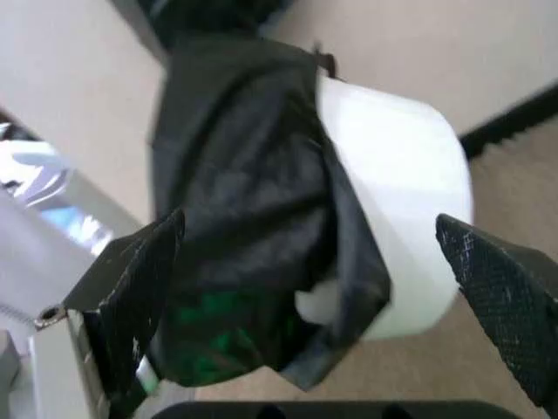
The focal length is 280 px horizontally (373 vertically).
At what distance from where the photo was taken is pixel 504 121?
51.4 cm

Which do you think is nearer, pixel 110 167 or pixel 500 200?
pixel 500 200

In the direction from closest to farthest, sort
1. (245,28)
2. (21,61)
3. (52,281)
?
(245,28)
(21,61)
(52,281)

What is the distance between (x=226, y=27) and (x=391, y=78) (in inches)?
11.39

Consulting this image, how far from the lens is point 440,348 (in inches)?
18.19

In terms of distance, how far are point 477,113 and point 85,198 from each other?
115.6 centimetres

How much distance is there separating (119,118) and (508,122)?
0.752m

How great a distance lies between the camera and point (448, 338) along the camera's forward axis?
0.461 meters

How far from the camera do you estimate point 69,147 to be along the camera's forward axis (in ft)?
2.135

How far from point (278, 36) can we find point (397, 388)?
0.495m

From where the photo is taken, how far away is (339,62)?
0.493 m

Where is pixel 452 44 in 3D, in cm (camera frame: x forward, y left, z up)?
(45.1, -28.7, 19.9)

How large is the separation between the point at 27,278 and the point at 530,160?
4.764ft

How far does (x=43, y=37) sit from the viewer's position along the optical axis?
49.7cm

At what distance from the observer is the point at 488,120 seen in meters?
0.522

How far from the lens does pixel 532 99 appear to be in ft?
1.593

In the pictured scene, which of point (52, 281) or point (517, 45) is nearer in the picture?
point (517, 45)

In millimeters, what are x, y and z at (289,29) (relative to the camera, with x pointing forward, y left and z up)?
(472, -26, 227)

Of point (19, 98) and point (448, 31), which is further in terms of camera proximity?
point (19, 98)

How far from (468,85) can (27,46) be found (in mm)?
789

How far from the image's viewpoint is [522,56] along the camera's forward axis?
0.445 metres

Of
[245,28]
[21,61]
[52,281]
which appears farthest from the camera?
[52,281]

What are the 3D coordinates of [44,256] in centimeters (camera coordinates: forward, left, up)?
(106.0, 86.6, -13.1)
